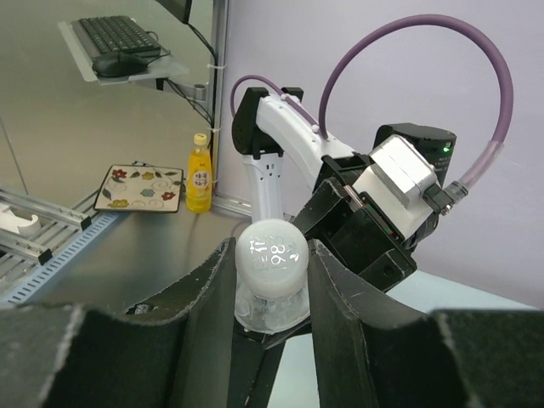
1. Which side is the keyboard located at column 119, row 34 on compared to the white cap located at column 272, row 246 in the image, right or left?
left
2. Is the width of the yellow drink bottle shorter than 0.03 meters? (Y/N)
N
3. Which horizontal direction does the white cap located at column 272, row 246 take toward the floral tray located at column 140, row 188 in this image, right or left?
left
4. Would getting the yellow drink bottle to the white cap located at column 272, row 246 involve moving it closer to the camera or farther from the camera?
closer
5. In the image, going from the keyboard located at column 119, row 34 to the floral tray located at column 140, row 188, is the direction up or down?
down
6. To reach the white cap located at column 272, row 246, which is stationary, would the keyboard located at column 119, row 34 move closer to the camera or farther from the camera?
closer
